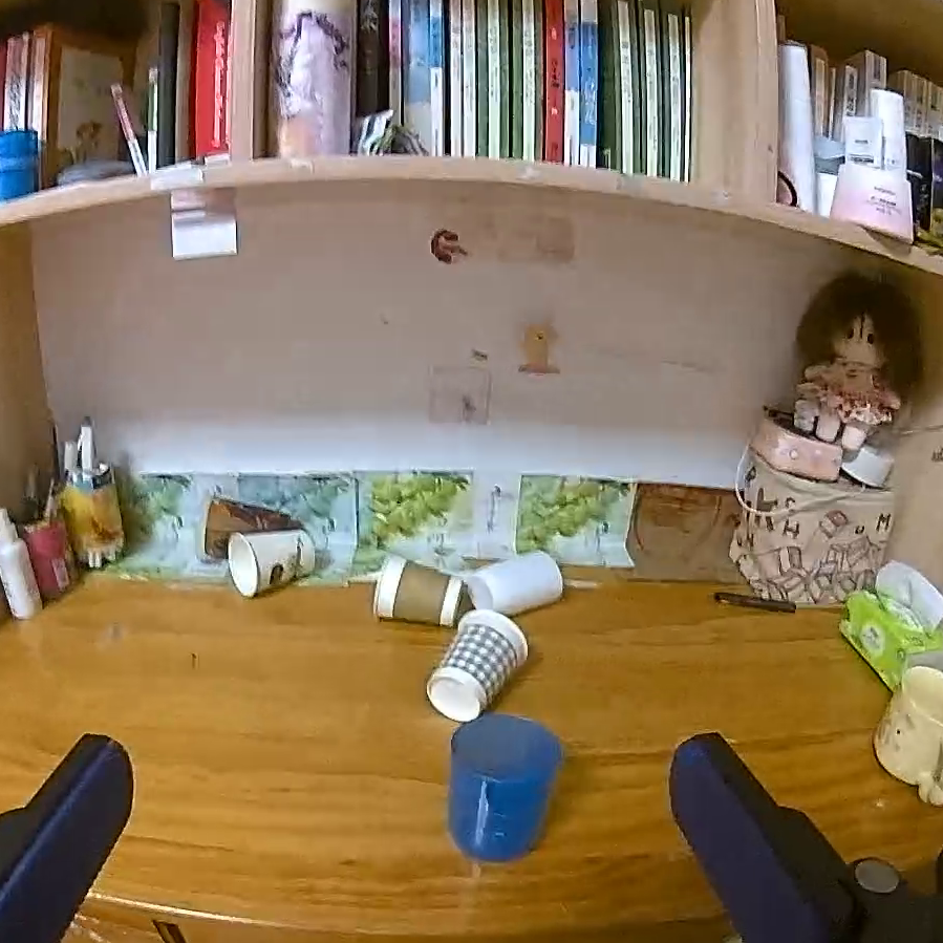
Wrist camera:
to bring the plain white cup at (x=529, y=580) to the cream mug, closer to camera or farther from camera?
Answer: closer
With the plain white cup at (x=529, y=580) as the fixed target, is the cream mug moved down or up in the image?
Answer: up
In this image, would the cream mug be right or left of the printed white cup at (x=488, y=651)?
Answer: right
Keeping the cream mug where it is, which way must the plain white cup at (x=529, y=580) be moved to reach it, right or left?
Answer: right
